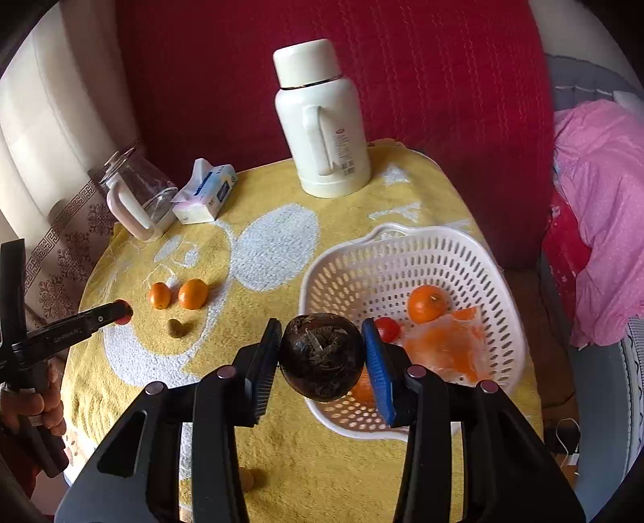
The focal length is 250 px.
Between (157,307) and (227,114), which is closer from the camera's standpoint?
(157,307)

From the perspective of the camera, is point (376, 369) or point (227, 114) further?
point (227, 114)

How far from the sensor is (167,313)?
0.32m

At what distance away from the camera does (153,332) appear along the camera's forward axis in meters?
0.30

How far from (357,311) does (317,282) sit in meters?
0.06

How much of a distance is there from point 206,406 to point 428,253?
220 millimetres

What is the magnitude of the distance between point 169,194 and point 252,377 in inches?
21.59

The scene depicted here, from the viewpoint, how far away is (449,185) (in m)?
0.36

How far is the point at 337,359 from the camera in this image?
9.7cm

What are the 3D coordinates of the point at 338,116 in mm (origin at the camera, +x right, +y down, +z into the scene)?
(25, -195, 286)

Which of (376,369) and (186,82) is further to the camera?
(186,82)

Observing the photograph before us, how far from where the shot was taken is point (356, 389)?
0.591 ft

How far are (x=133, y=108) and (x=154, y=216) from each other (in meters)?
0.83

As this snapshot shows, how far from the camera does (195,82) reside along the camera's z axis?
66.7 centimetres

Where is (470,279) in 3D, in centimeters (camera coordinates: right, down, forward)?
(14.1, 1.5, 20.0)

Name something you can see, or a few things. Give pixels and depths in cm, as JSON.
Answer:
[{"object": "kiwi", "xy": [175, 328], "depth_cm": 27.5}, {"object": "white basket", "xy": [354, 258], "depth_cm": 22.9}, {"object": "dark brown round fruit", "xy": [320, 356], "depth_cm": 9.7}, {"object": "small red fruit", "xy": [387, 328], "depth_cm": 21.2}]

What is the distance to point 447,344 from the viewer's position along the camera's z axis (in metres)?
0.16

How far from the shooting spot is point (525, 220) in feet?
2.53
